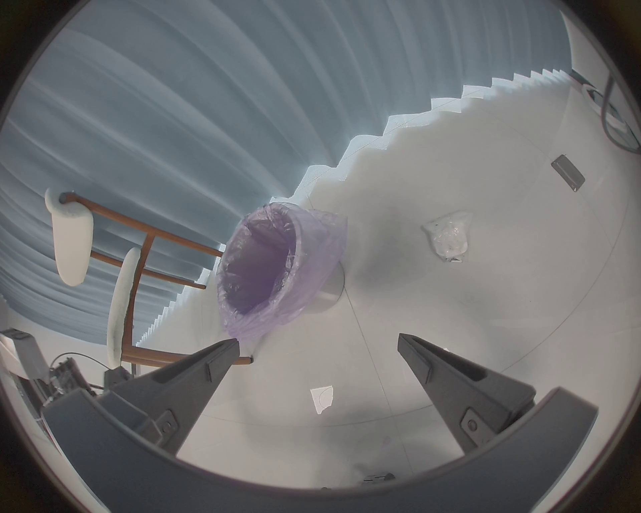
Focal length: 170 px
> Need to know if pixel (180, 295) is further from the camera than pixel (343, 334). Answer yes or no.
Yes.
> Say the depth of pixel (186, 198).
Approximately 0.54m.
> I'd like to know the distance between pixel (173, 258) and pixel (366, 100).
About 1.03m apart.
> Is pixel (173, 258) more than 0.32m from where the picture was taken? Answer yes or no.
Yes.
